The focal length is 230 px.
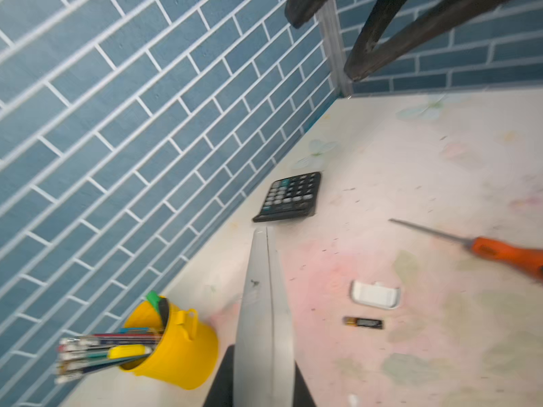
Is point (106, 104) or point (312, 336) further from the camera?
point (106, 104)

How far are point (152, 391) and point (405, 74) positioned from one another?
824mm

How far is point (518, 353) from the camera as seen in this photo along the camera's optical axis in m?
0.224

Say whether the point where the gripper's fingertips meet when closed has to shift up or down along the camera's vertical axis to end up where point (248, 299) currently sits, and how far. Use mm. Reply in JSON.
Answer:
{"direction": "up", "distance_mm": 29}

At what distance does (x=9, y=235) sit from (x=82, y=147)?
17.6 centimetres

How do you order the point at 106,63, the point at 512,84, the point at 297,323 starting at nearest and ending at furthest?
the point at 297,323
the point at 106,63
the point at 512,84

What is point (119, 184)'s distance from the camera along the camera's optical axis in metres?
0.426

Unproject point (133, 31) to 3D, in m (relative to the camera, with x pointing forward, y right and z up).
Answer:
(0.390, -0.232, 0.268)

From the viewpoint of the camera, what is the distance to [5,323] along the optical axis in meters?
0.359

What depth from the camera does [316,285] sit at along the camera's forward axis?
13.88 inches

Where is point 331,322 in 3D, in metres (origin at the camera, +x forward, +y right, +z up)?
(0.309, 0.081, -0.153)

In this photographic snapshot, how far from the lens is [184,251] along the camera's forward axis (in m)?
0.551

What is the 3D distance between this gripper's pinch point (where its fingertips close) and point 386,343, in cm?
24.9

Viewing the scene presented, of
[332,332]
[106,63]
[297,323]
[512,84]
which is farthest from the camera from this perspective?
[512,84]

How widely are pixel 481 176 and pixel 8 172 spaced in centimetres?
70.8

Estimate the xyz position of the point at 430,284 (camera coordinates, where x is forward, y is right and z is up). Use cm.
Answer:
(29.2, 19.6, -9.6)

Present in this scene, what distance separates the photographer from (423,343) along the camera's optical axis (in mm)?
256

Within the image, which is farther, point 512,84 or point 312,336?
point 512,84

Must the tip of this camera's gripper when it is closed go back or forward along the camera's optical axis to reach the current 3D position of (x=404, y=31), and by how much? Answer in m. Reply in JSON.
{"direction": "forward", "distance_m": 0.043}

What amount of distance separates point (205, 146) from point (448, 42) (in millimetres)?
539

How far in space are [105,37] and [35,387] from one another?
64.0cm

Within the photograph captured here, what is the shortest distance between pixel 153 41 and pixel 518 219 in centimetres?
59.5

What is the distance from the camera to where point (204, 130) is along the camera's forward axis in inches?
19.93

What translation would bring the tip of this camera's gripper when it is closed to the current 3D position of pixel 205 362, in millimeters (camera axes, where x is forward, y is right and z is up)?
(227, -92, -162)

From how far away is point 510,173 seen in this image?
344 millimetres

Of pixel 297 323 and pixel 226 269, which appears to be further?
pixel 226 269

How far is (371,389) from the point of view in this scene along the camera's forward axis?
24.6 cm
